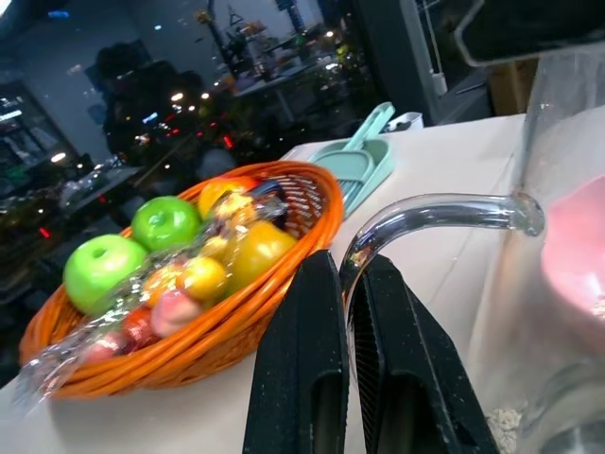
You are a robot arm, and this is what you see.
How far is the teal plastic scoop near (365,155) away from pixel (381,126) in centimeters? 7.9 cm
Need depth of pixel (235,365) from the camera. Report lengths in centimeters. 26.4 cm
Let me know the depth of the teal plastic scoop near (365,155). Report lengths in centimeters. 43.6 cm
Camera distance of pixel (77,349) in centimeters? 22.0 cm
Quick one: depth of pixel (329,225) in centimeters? 25.5 cm
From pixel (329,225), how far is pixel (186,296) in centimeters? 10.3 cm
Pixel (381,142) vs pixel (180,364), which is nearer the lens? pixel (180,364)
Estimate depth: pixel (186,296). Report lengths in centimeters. 22.6 cm
